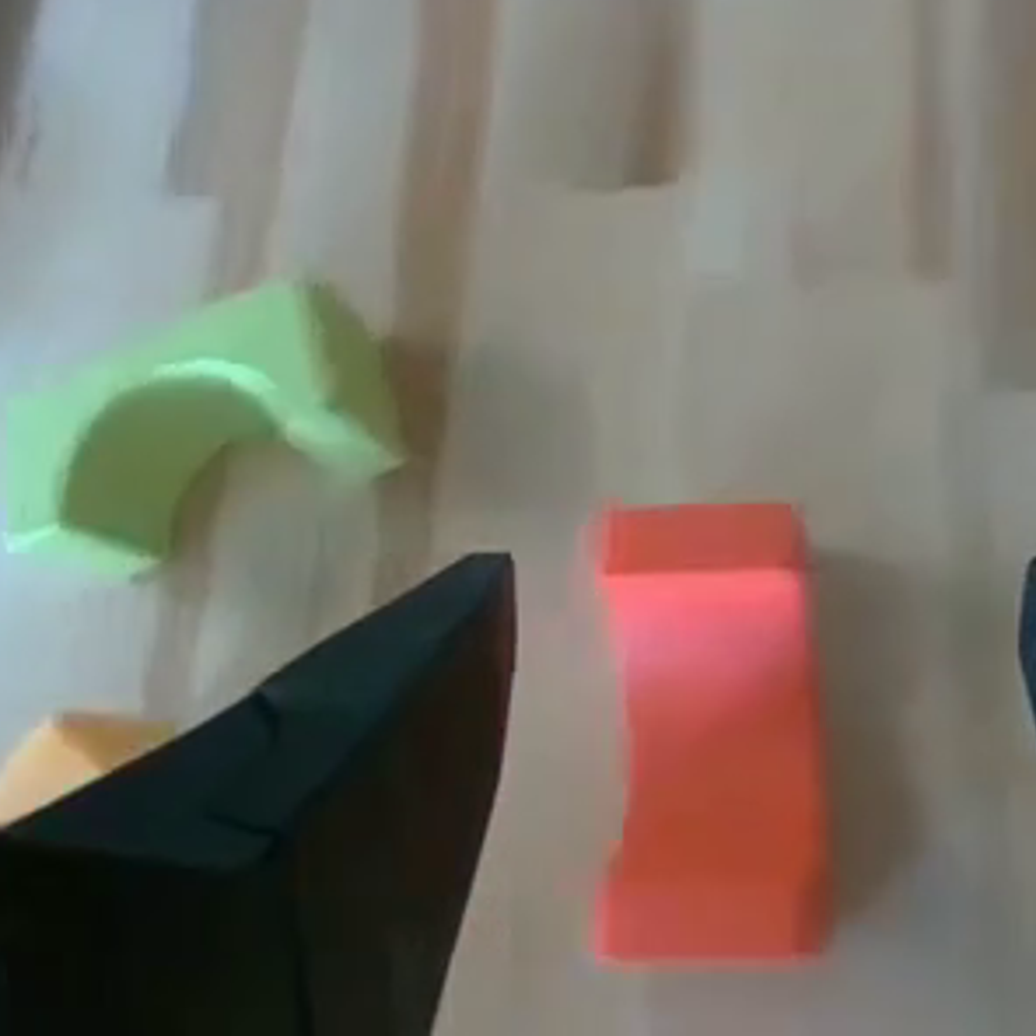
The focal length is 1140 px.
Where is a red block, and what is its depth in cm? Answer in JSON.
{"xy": [708, 729], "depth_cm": 16.5}
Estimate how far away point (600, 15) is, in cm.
23.0
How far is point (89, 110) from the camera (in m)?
0.251
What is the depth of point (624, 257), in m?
0.211
